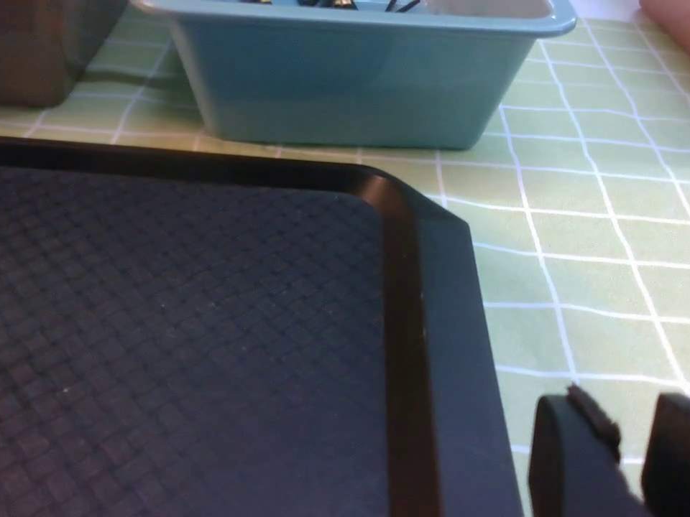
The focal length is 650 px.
The difference in camera distance, the spot at pixel (6, 253) minus the spot at pixel (335, 457), is 0.07 metres.
Between the spot at pixel (412, 80) and the spot at pixel (658, 367), the lens is nearest to the spot at pixel (658, 367).
Between the spot at pixel (456, 161) and the spot at pixel (218, 235), the one lying at greater depth is the spot at pixel (456, 161).
The z-distance from the camera to the spot at pixel (663, 184) is 0.38 metres.
